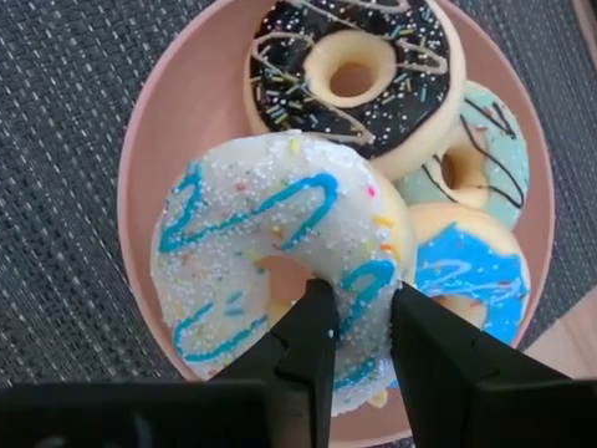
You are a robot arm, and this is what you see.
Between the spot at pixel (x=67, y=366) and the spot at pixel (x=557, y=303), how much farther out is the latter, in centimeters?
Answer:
7 cm
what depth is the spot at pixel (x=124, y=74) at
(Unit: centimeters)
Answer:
16 cm
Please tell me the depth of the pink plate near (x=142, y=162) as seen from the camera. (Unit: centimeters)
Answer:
14 cm
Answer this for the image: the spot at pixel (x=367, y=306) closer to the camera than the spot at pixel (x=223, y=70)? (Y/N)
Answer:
Y
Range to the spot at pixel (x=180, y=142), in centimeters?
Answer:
15 cm
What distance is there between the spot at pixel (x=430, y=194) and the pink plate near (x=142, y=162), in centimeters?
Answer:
11 cm
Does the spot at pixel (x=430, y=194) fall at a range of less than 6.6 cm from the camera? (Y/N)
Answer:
N
